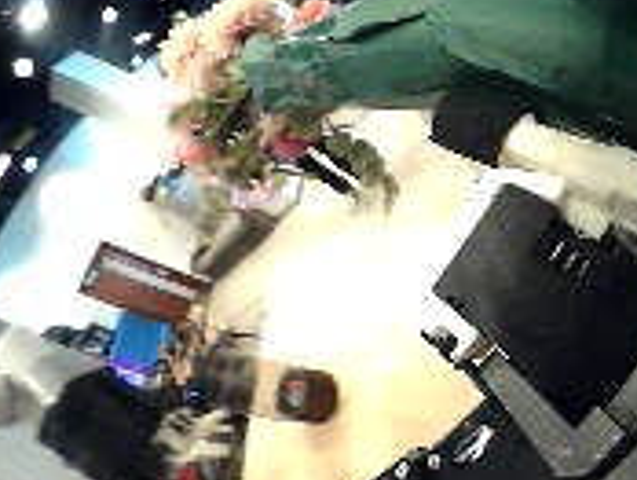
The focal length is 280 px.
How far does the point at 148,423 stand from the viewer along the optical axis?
222 mm

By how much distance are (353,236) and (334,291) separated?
0.16 metres

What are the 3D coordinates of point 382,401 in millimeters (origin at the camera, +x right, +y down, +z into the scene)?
(117, 288, 439)

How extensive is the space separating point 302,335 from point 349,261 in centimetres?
23.8

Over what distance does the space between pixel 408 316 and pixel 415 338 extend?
0.156ft

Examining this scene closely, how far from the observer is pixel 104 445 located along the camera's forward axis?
16.5 cm

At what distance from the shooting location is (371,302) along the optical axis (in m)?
0.58

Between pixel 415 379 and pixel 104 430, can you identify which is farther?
pixel 415 379

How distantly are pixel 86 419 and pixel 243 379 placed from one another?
0.28 metres

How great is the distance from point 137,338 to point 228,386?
1.72 m

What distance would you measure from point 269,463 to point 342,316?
0.45m

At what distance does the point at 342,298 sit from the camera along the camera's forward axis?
0.66 meters

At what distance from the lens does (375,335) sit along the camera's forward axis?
20.81 inches

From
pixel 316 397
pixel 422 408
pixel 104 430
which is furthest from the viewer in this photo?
pixel 316 397

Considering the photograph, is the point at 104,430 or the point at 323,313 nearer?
the point at 104,430

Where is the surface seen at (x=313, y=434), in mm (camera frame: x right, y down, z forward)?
(-15, 428, 522)

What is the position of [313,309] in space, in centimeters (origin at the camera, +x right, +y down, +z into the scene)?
(-1.6, 18.8, 73.8)

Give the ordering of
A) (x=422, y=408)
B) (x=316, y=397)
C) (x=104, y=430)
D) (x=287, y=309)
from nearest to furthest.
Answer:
(x=104, y=430), (x=422, y=408), (x=316, y=397), (x=287, y=309)

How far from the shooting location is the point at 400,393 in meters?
0.42

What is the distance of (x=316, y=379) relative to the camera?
0.52 metres

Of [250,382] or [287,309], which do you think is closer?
[250,382]

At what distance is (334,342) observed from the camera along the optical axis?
0.61 metres

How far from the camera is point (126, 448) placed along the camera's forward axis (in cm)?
17.7
